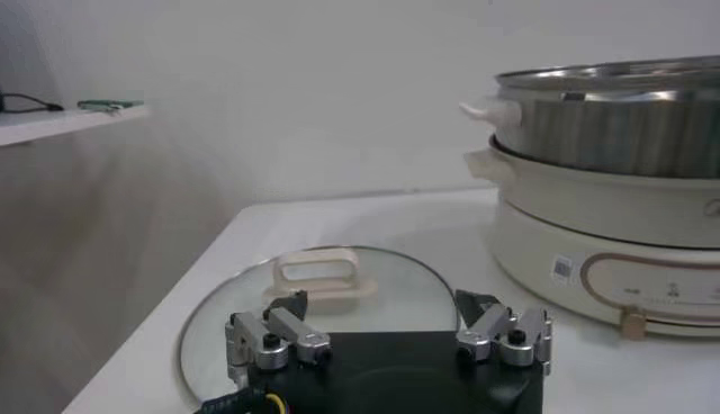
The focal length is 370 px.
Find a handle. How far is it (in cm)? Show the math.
Position in the image: (501, 113)
Opposite edges: (465, 113), (521, 113)
Span in pixels = 521 - 465 = 56 px
Real span ≈ 5.3 cm
Distance = focal length × real span / span in pixels = 370 × 5.3 / 56 = 35.0 cm
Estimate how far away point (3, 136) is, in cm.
36.4
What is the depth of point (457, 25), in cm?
61.4
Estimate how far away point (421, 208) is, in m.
0.65
